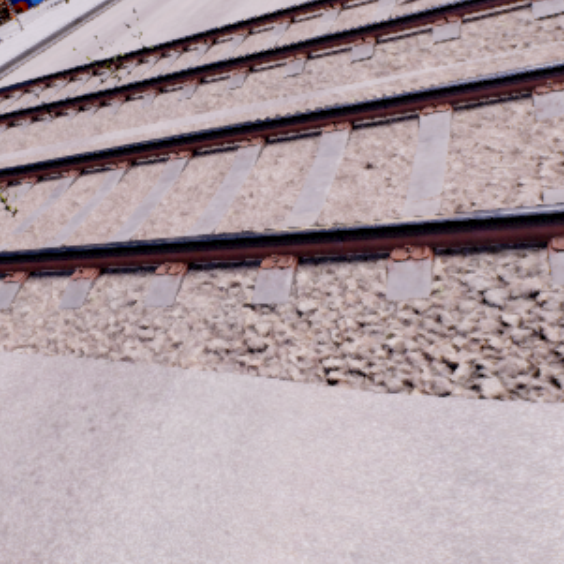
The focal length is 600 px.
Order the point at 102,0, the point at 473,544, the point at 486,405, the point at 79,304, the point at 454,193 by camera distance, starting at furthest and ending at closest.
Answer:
the point at 102,0 → the point at 79,304 → the point at 454,193 → the point at 486,405 → the point at 473,544

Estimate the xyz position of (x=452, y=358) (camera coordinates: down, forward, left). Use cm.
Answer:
(38, 351, -89)

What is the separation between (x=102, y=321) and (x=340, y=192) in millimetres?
2225

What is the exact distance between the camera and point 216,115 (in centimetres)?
779

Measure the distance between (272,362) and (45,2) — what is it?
117ft

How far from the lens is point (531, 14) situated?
6.78 metres

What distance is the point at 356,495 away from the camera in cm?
310

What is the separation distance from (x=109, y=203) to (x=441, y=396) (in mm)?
4322

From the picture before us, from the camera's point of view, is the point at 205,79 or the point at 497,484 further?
the point at 205,79

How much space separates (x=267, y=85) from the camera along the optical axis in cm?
789

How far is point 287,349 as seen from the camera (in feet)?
12.9

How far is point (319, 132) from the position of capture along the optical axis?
240 inches

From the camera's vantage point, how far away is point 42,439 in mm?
3983

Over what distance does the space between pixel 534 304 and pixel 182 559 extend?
2.27 metres

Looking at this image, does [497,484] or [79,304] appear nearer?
[497,484]

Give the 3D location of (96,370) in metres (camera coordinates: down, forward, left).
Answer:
(0.63, 4.38, 1.38)

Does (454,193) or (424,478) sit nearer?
(424,478)

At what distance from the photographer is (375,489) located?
10.1ft

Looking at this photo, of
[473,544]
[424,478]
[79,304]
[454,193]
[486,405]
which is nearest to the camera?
[473,544]

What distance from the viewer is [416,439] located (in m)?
3.24

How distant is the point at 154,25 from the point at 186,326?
1277cm

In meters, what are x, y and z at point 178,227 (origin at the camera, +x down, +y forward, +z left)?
(-0.52, 5.46, 0.98)

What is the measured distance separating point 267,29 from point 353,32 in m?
2.93
